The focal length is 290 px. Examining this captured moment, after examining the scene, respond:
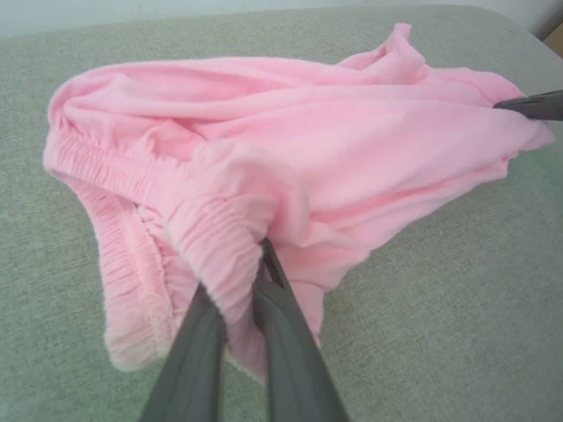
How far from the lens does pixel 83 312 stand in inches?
4.70

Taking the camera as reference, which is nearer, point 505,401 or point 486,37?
point 505,401

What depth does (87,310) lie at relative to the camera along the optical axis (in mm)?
120

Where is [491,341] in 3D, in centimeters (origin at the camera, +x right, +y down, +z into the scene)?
(11.7, 7.3, 17.0)

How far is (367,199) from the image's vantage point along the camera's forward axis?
0.553 feet

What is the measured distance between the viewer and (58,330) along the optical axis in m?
0.11

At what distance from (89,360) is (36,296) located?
0.125 ft

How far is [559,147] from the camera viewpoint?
27.7 cm

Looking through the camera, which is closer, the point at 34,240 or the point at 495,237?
the point at 34,240

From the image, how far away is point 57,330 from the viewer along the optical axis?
114mm

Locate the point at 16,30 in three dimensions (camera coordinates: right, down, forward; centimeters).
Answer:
(-31.3, -21.4, 29.7)

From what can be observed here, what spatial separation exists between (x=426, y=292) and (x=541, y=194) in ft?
0.49

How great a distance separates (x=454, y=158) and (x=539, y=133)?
0.10m

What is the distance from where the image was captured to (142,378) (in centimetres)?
11.5

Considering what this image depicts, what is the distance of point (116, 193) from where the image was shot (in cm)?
12.9

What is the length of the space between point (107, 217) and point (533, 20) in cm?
109.8

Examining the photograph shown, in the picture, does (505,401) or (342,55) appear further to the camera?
(342,55)

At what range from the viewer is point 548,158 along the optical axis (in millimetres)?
263

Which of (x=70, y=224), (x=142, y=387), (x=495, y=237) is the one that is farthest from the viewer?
(x=495, y=237)

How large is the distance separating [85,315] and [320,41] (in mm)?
289

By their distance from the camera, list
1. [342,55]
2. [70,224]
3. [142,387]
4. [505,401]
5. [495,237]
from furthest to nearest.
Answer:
[342,55]
[495,237]
[505,401]
[70,224]
[142,387]

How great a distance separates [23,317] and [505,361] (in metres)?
0.24

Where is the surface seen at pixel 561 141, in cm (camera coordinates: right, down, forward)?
(26.5, -6.6, 28.4)
